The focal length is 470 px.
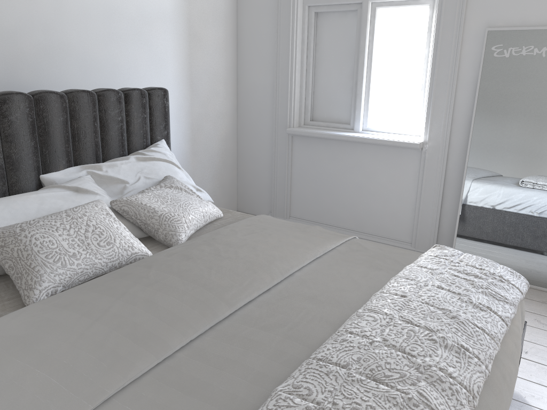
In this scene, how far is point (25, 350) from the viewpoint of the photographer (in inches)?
49.4

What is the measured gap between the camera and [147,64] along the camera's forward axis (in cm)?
327

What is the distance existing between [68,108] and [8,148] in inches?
13.7

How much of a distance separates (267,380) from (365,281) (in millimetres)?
667

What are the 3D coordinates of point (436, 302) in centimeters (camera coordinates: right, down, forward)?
(50, 31, 146)

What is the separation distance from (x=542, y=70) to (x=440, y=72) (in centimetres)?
59

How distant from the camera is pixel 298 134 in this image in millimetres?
3747

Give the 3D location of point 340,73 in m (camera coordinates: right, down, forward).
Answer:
(0.52, -1.01, 3.69)

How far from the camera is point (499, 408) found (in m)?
1.23

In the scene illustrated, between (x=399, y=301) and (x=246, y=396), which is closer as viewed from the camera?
(x=246, y=396)

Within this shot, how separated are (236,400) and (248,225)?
3.75 feet

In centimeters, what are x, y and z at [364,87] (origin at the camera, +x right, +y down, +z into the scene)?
(68, -86, 353)

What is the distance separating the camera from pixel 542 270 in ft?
9.57

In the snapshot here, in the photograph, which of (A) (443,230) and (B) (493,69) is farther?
(A) (443,230)

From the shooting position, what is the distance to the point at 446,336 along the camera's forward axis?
128cm

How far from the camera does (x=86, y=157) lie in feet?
7.95

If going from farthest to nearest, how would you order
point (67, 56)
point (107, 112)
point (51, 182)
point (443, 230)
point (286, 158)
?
point (286, 158) → point (443, 230) → point (67, 56) → point (107, 112) → point (51, 182)

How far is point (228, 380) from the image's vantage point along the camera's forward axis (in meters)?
1.17

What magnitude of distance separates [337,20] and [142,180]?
2075 millimetres

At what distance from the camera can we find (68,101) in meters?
2.31

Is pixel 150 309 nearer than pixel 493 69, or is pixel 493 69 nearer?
pixel 150 309

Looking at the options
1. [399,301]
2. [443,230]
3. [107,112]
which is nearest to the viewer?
[399,301]

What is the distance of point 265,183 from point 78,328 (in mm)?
2907
